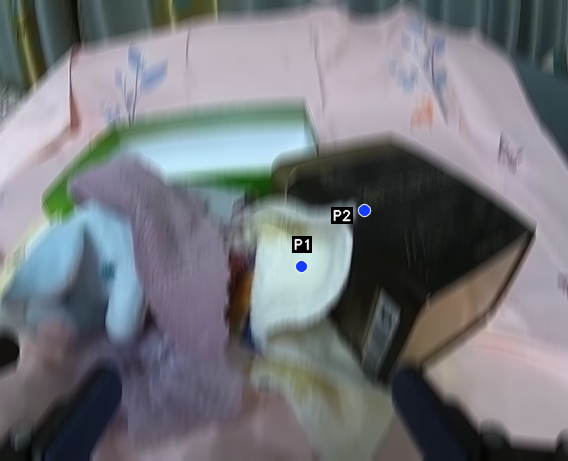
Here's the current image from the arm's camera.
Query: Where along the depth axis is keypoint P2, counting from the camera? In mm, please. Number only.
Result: 170
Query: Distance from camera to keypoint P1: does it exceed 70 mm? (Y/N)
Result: Y
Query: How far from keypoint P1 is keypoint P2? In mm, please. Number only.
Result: 47
